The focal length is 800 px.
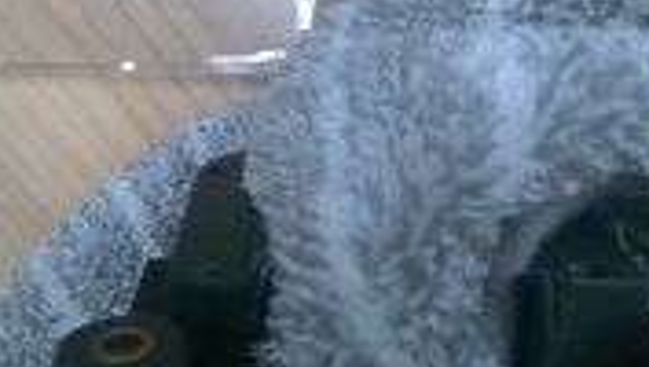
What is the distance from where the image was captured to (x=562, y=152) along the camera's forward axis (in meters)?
0.083

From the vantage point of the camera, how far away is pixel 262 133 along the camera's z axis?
0.091m

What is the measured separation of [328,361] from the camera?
7.9 centimetres

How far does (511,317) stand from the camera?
0.276 ft

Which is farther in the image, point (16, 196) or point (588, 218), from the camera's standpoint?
point (16, 196)

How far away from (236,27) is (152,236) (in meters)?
0.058

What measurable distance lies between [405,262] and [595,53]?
30mm

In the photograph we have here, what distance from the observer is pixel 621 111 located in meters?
0.084

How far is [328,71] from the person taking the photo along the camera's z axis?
9.0 cm

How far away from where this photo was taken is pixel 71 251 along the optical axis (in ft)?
0.332

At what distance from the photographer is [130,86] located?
144 mm

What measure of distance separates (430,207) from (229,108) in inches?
2.34

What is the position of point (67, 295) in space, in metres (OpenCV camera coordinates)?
(-0.031, 0.014, 0.096)

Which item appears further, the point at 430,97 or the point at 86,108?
the point at 86,108

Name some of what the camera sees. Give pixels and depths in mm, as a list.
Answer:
- grey fleecy cloth (551, 152): 83 mm

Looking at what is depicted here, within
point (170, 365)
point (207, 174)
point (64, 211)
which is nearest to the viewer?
point (170, 365)

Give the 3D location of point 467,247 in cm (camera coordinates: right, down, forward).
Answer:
(1.4, 0.6, 8.1)
